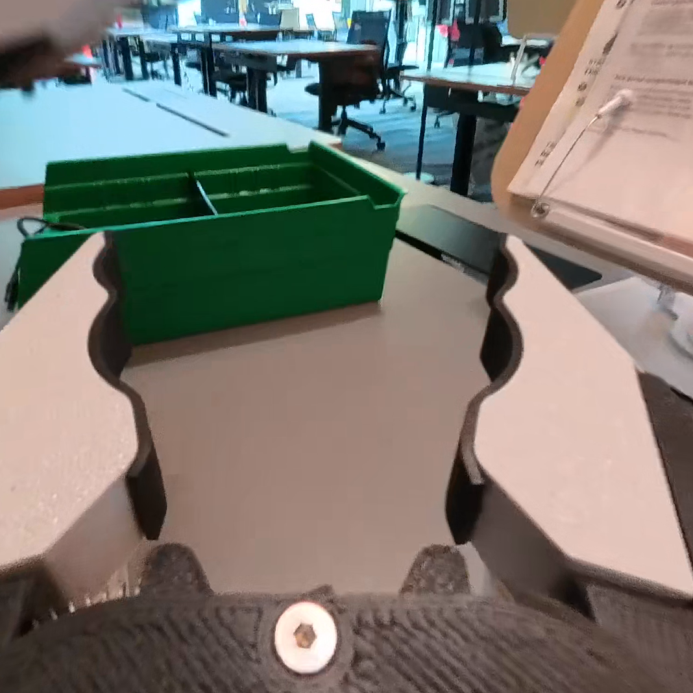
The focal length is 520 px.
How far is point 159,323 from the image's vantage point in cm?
38.8

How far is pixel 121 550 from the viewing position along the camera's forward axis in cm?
7.3

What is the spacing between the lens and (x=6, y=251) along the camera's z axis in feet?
1.73

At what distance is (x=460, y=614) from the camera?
0.06 metres

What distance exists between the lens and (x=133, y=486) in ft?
0.23

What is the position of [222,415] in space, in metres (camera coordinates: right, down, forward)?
(-0.082, 0.040, 0.338)

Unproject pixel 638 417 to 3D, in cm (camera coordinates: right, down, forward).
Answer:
(4.2, 0.9, 8.4)

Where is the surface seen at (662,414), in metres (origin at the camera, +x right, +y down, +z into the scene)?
(0.046, 0.009, 0.084)

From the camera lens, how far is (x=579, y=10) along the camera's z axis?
380 millimetres

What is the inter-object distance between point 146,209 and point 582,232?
40.8 cm

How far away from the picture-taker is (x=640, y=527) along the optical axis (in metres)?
0.07

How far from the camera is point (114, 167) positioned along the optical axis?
487mm

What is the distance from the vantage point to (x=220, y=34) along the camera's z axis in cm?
397.7
